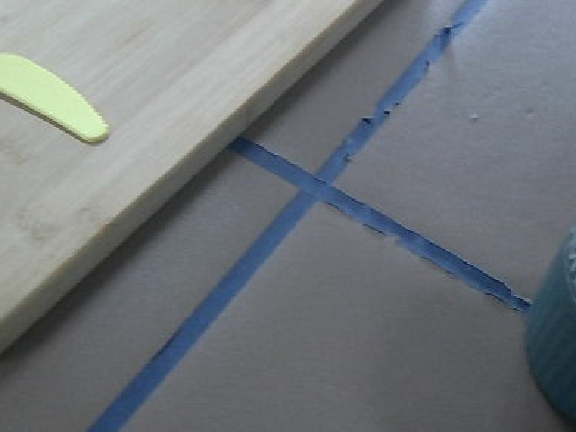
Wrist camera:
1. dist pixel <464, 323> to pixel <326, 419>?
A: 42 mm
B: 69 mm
B: 69 mm
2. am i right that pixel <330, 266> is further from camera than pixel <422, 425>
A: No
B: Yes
B: Yes
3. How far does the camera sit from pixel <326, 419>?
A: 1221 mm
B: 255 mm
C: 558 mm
B: 255 mm
